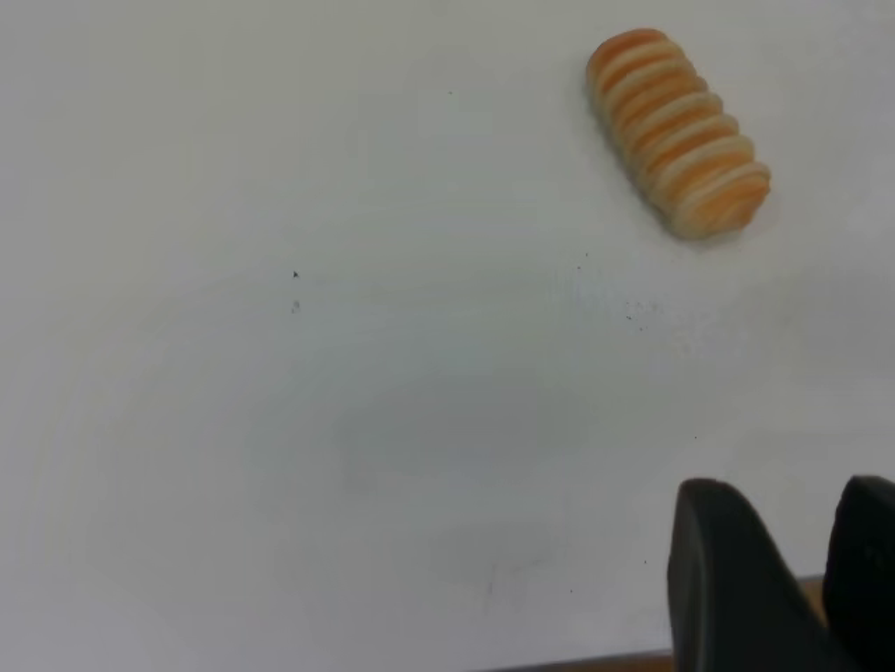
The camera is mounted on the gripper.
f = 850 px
<question>How long does the soft bread measure from end to end?
(a) 18 mm
(b) 37 mm
(c) 143 mm
(d) 72 mm</question>
<answer>c</answer>
<question>what depth is the soft bread at
(a) 2130 mm
(b) 1016 mm
(c) 485 mm</question>
<answer>c</answer>
